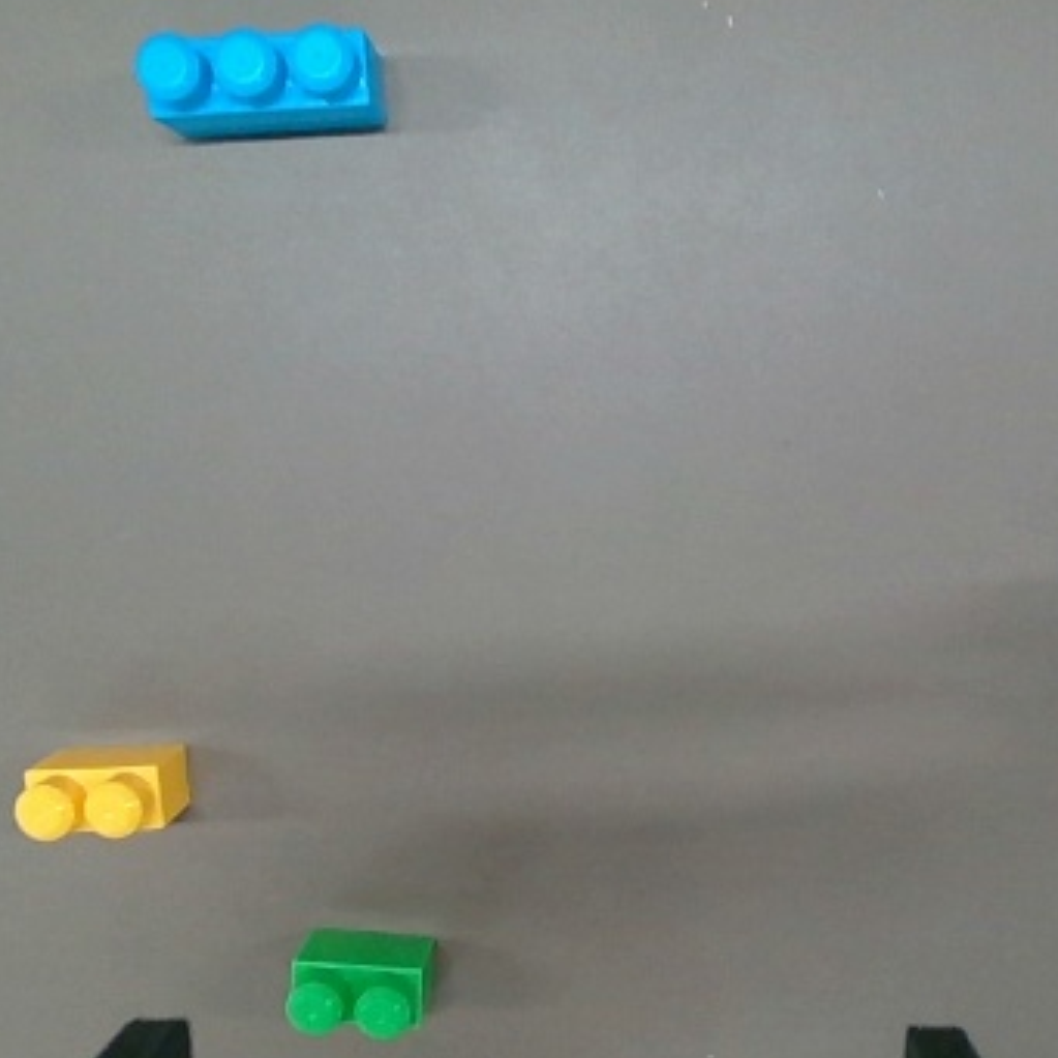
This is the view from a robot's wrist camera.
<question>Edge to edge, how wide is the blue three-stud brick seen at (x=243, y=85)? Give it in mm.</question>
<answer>42mm</answer>
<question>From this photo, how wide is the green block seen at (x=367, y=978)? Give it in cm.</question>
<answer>7cm</answer>
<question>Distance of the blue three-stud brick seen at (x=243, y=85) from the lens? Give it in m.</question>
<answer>0.50m</answer>
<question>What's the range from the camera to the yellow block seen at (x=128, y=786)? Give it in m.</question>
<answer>0.55m</answer>
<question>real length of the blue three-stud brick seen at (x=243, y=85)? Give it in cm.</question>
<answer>10cm</answer>
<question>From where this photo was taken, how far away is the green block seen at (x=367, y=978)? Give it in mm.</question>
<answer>570mm</answer>
